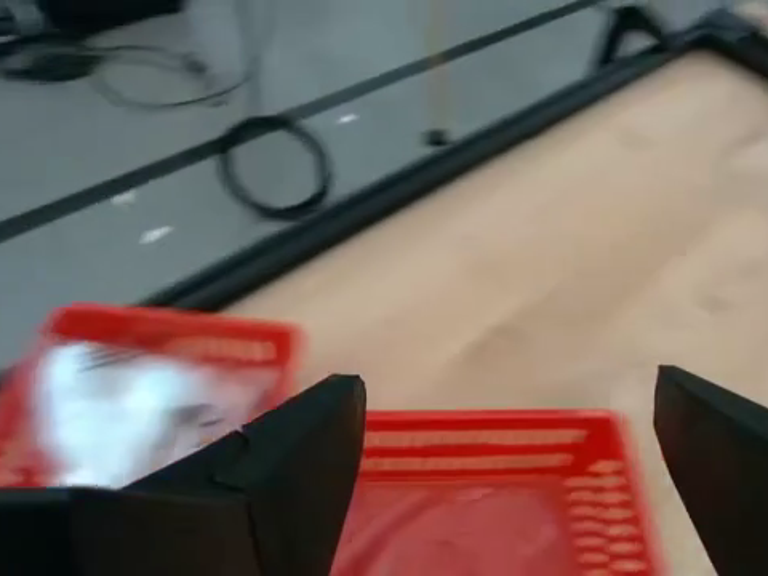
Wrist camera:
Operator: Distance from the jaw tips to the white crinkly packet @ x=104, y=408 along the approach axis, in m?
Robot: 0.058 meters
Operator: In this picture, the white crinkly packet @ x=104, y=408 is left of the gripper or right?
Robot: Left
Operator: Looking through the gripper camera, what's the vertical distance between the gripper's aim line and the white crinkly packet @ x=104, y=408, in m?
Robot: 0.044 meters down
